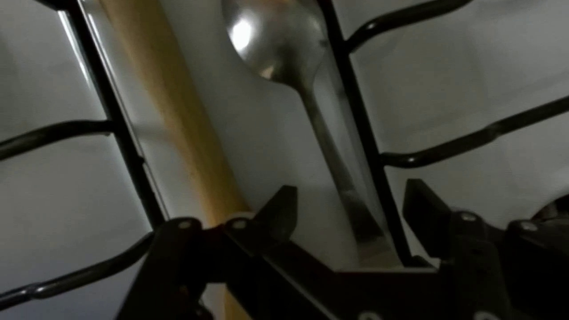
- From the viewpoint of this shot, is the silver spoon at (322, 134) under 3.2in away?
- No
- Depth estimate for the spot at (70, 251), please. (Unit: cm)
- 18.2cm
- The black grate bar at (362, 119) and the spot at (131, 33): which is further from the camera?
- The black grate bar at (362, 119)
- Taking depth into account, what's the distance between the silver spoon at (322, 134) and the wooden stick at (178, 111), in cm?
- 6.8cm
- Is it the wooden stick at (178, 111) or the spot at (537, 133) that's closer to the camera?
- The wooden stick at (178, 111)
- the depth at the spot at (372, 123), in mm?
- 186mm
